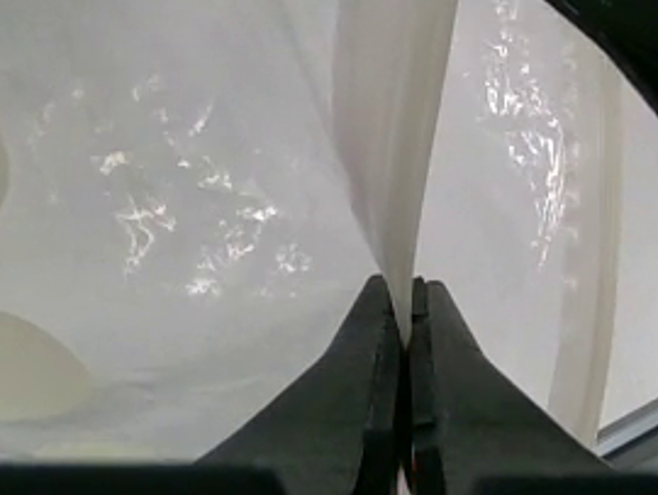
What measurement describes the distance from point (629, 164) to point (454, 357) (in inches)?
11.51

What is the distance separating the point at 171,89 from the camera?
1.040 ft

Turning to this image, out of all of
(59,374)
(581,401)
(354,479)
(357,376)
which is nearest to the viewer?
(354,479)

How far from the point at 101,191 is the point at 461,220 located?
0.135 meters

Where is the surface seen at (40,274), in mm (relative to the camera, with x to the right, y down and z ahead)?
(-97, 9, 335)

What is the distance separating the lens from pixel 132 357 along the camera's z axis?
1.178ft

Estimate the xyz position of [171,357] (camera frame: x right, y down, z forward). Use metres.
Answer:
(-0.057, 0.040, 0.363)

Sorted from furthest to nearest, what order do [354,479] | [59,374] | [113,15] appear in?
[59,374]
[113,15]
[354,479]

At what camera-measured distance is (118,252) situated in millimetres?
339

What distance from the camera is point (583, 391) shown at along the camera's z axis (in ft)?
1.372

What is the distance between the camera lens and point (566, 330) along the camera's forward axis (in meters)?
0.401

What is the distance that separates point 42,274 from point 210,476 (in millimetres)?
315

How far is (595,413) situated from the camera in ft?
1.399

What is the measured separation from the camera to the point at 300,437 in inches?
3.38

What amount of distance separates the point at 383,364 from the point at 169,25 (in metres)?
0.225

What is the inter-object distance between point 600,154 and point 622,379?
0.366 feet

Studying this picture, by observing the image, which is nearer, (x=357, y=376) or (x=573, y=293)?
(x=357, y=376)

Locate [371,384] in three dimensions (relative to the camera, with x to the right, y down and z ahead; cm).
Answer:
(0.5, 1.4, 10.0)

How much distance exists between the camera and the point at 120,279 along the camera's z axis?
1.126ft

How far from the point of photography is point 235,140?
13.05 inches

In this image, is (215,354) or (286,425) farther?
(215,354)

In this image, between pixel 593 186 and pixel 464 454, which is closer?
pixel 464 454

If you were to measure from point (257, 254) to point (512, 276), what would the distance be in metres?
0.105
